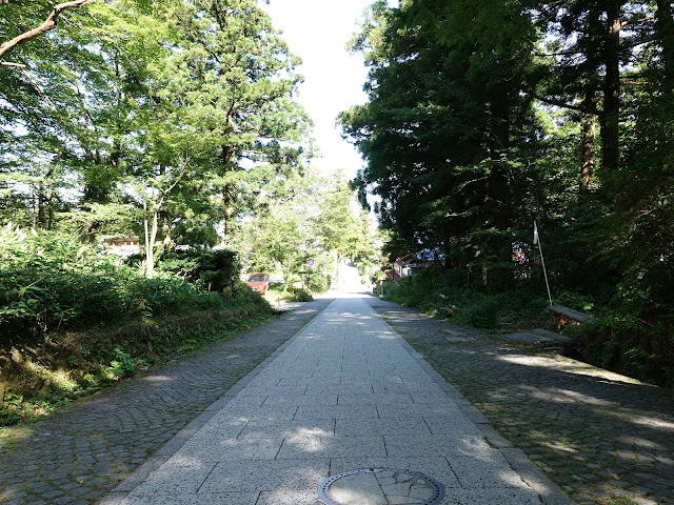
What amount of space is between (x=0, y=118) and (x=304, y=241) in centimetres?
2238

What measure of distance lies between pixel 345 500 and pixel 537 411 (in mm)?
2718

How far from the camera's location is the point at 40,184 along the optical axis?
573 inches

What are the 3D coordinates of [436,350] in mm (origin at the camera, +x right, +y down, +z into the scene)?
(2080, 2058, 8414)

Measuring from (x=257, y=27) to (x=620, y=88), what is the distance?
15127 mm

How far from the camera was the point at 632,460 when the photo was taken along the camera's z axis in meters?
3.04

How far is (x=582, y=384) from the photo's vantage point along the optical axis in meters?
5.29

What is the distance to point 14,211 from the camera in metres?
16.3

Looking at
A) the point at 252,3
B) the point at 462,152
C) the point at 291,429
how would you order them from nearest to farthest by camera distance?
1. the point at 291,429
2. the point at 462,152
3. the point at 252,3

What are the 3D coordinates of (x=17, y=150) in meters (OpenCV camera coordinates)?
(-11.37, -3.61, 14.31)

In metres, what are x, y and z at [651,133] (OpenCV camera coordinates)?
(3.52, -1.34, 4.51)

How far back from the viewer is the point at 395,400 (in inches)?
194

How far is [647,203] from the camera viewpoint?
4496 millimetres

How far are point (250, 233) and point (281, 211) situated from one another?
3.88 metres

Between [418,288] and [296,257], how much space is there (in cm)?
1087

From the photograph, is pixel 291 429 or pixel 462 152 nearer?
pixel 291 429

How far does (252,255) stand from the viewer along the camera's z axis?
21969mm

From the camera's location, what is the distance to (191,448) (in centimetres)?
352

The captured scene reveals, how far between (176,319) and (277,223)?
1357 centimetres

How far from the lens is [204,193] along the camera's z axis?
52.7 feet

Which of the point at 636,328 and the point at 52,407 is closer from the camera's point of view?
the point at 52,407

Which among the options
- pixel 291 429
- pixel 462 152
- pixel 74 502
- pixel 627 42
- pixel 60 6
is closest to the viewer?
pixel 74 502
